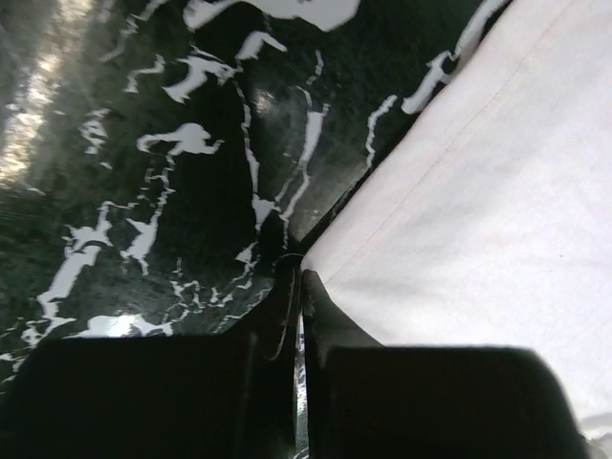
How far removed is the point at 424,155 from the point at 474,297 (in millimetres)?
93

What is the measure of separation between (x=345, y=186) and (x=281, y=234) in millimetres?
30

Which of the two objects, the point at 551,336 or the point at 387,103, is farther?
the point at 551,336

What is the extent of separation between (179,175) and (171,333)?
68 millimetres

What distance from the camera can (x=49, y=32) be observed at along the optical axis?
91mm

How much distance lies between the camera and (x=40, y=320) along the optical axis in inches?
5.10

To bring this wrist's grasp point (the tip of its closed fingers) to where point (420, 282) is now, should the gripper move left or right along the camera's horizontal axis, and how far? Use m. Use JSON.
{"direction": "right", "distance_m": 0.055}

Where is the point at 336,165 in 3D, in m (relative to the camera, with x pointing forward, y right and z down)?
(0.133, 0.010, -0.024)

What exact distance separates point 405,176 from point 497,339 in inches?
5.43

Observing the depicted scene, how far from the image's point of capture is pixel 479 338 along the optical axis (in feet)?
0.704

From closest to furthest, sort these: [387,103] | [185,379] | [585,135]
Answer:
[185,379] → [387,103] → [585,135]

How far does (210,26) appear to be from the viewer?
3.96 inches

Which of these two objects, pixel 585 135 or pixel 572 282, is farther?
pixel 572 282

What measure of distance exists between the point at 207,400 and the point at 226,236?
0.100m

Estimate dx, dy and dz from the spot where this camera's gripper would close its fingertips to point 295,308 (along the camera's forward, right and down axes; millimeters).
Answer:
(-30, -2, 5)

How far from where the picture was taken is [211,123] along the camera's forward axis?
11.4 cm

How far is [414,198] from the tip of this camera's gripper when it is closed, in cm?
5.6

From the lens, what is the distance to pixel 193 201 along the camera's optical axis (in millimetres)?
124

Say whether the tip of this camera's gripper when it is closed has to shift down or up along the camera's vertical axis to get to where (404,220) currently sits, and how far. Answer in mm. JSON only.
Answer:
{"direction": "up", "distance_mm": 25}

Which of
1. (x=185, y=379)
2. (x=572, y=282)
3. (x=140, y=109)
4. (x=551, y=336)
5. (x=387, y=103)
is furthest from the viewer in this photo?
(x=551, y=336)

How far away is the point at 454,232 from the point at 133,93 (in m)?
0.136

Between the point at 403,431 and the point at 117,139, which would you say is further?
the point at 117,139

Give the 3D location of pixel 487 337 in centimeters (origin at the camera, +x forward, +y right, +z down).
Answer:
(21.6, 10.5, 6.1)

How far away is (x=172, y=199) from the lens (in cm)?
12.2

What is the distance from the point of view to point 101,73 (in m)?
0.099

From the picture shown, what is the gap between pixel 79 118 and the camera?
0.102 meters

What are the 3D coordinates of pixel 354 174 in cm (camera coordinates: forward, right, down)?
(13.8, 1.7, -2.2)
